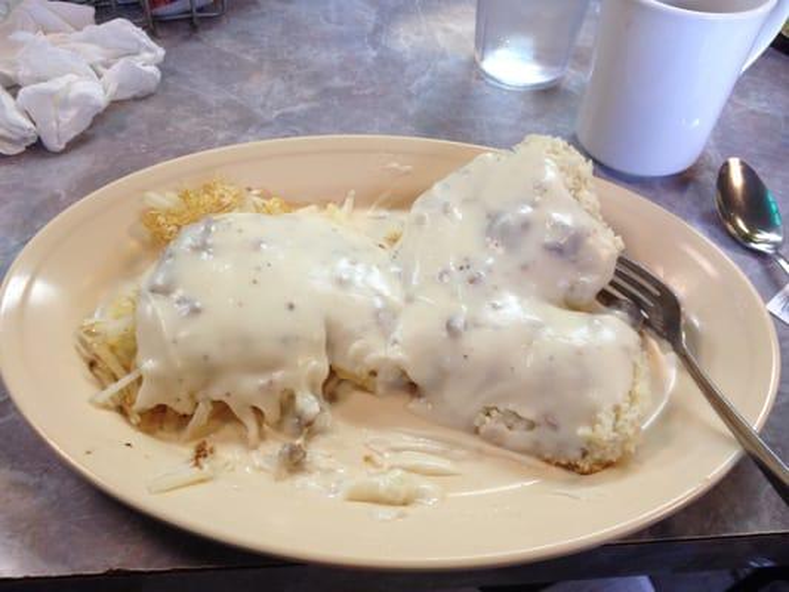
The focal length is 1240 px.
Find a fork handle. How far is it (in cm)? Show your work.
Pixel: (740, 428)
Edges: (678, 348), (788, 503)
Size in the image = √((788 − 678)² + (503 − 348)²) = 190 px
True size ≈ 6.3 cm
Depth = focal length × true size / size in the image = 1240 × 6.3 / 190 = 41.1 cm
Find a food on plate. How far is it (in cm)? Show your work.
Pixel: (385, 318)
Edges: (83, 323), (625, 323)
Size in the image = 625 − 83 = 542 px
True size ≈ 19.0 cm
Depth = focal length × true size / size in the image = 1240 × 19.0 / 542 = 43.5 cm
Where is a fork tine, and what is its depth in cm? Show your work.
Pixel: (640, 274)
Edges: (616, 261), (665, 289)
Size in the image = √((665 − 616)² + (289 − 261)²) = 56 px
True size ≈ 2.2 cm
Depth = focal length × true size / size in the image = 1240 × 2.2 / 56 = 48.7 cm
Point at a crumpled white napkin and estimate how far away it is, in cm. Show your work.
Pixel: (62, 107)
Edges: (30, 117), (104, 95)
Size in the image = √((104 − 30)² + (117 − 95)²) = 77 px
True size ≈ 3.5 cm
Depth = focal length × true size / size in the image = 1240 × 3.5 / 77 = 56.4 cm
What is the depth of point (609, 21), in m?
0.535
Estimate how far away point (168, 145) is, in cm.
57.6
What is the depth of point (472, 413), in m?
0.434
